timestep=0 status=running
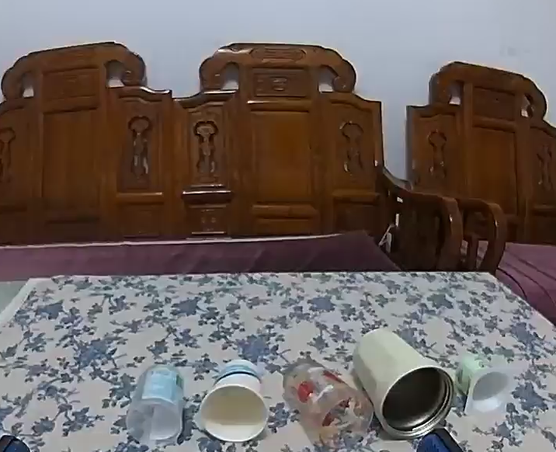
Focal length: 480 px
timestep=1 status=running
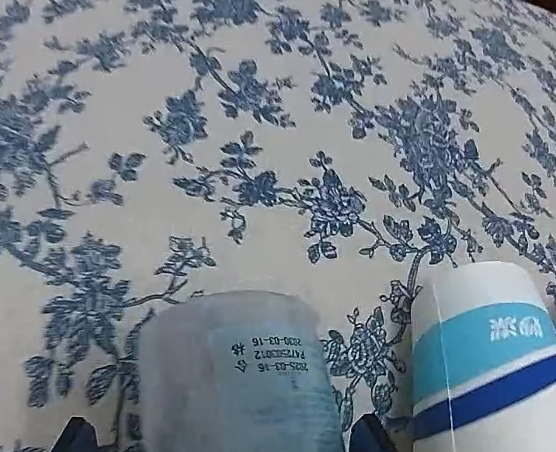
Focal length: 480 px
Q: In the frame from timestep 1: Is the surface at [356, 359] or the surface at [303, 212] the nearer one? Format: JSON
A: {"estimate": "surface at [356, 359]"}
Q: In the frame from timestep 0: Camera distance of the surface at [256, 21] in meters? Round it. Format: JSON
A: {"estimate_m": 1.5}
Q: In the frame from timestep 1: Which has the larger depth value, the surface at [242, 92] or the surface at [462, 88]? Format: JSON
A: {"estimate": "surface at [462, 88]"}
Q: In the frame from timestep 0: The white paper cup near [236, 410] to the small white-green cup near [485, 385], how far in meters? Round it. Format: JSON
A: {"estimate_m": 0.3}
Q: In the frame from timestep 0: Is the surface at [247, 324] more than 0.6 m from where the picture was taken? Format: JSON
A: {"estimate": true}
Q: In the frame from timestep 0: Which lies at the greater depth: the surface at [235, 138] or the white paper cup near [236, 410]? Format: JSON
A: {"estimate": "surface at [235, 138]"}
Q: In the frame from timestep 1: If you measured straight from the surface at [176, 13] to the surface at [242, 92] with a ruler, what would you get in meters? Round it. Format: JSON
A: {"estimate_m": 0.1}
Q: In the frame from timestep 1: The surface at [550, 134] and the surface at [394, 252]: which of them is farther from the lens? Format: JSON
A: {"estimate": "surface at [550, 134]"}
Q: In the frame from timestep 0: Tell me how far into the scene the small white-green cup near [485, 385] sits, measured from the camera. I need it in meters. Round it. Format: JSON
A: {"estimate_m": 0.5}
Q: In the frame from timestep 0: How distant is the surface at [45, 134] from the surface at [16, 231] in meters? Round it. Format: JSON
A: {"estimate_m": 0.4}
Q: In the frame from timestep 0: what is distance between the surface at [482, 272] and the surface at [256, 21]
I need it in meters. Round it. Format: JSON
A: {"estimate_m": 1.1}
